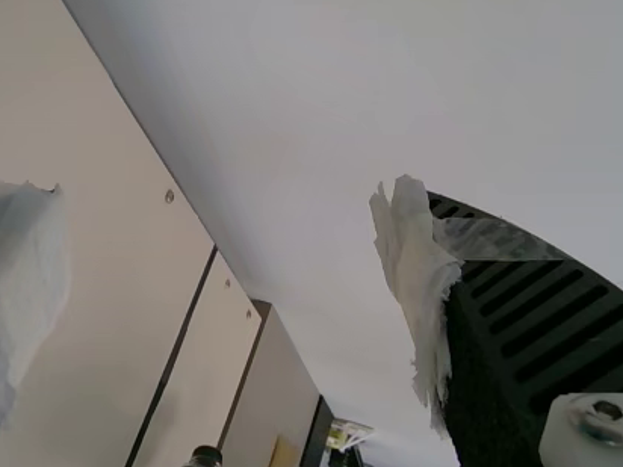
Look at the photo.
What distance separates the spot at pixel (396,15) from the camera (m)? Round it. It's roughly 0.40 m from the lens.
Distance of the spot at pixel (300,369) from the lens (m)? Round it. The spot at pixel (300,369) sits about 1.43 m away.
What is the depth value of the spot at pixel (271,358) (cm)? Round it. It's roughly 116 cm from the lens.
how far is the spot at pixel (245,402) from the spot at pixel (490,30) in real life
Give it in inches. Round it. Approximately 33 in.
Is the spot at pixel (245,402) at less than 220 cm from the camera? Yes.
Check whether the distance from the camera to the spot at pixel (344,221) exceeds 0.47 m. Yes.
